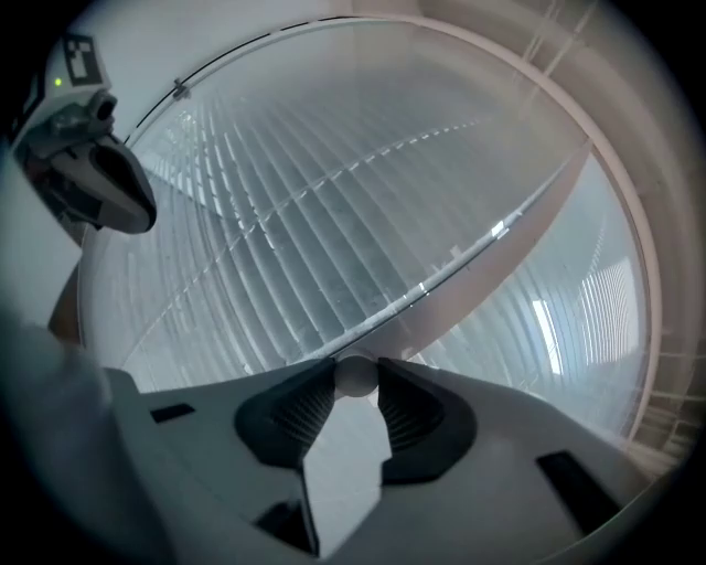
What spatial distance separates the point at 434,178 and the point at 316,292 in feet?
0.604

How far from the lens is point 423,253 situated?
155 mm

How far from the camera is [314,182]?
17.3 cm

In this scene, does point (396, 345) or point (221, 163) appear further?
point (221, 163)

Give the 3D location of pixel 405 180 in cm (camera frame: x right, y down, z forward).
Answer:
(5.8, -11.2, 16.7)

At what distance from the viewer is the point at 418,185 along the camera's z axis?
165 mm

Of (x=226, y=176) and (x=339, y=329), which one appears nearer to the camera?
(x=339, y=329)

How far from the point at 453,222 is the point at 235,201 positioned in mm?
263

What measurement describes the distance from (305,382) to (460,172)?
256 mm

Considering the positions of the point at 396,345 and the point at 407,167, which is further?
the point at 407,167

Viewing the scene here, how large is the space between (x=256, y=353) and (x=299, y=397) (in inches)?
4.70

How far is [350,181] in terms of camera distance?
0.560ft

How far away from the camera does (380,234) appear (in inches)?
6.30

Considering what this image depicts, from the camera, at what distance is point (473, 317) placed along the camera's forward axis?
14.5 centimetres

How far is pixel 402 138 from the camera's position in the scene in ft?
0.580

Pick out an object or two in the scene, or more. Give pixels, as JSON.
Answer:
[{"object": "clear tilt wand", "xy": [474, 253]}, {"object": "pale frame post", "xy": [530, 237]}]

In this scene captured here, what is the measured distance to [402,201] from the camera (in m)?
0.164

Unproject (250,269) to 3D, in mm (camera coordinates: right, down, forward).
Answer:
(-111, -11, 163)
